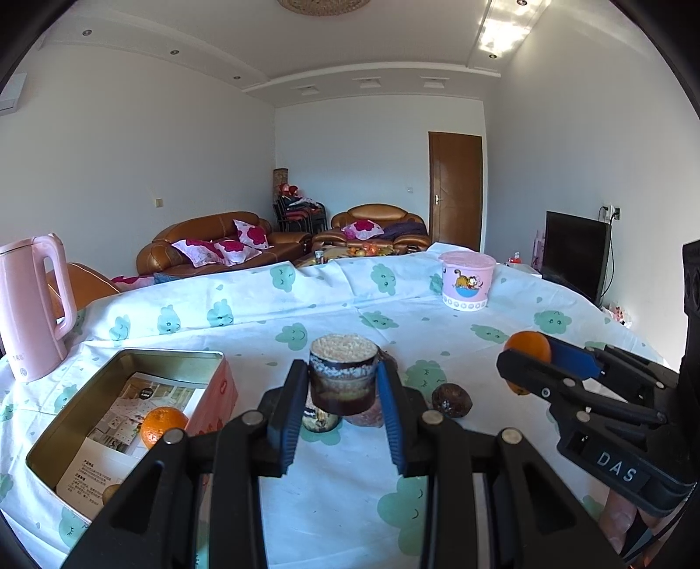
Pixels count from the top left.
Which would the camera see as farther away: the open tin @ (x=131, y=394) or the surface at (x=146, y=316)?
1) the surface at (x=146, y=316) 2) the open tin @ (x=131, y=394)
1

